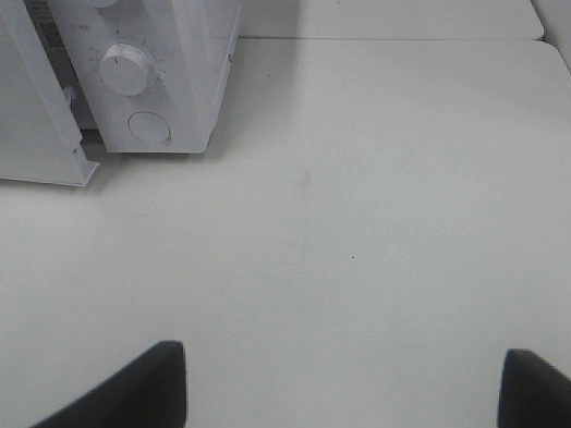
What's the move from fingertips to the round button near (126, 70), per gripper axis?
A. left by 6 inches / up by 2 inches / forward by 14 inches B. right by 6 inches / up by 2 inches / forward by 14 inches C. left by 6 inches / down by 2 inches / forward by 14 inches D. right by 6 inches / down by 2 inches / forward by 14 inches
A. left by 6 inches / up by 2 inches / forward by 14 inches
